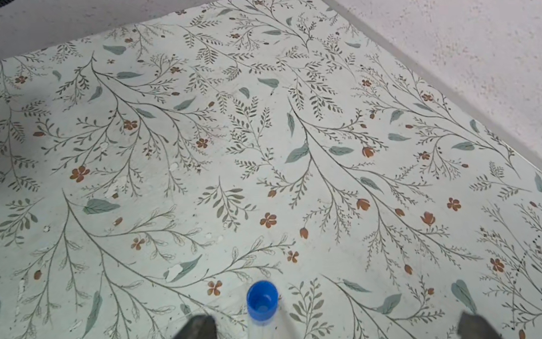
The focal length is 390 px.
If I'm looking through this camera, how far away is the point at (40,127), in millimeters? 492
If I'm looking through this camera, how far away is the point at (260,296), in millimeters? 206
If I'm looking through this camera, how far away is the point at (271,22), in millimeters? 635
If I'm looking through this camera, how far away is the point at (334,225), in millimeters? 413
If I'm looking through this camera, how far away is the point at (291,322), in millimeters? 360
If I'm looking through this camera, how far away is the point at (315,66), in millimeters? 569
